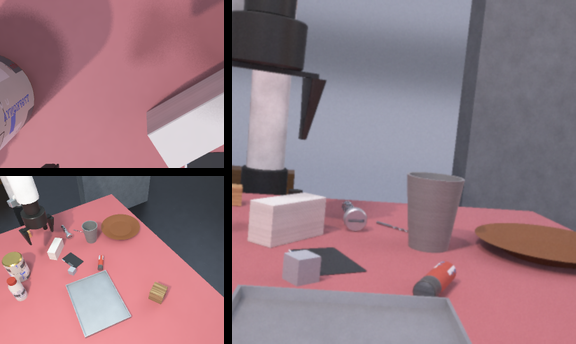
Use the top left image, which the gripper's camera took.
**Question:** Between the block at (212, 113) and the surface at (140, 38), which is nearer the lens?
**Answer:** Looks like the block at (212, 113).

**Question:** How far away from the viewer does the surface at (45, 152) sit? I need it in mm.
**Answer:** Somewhere near 275 mm.

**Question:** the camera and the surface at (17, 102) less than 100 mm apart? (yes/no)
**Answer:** no

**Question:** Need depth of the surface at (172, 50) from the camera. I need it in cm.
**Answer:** Close to 24.1 cm.

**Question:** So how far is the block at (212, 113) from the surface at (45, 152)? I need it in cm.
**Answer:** Just about 15.3 cm.

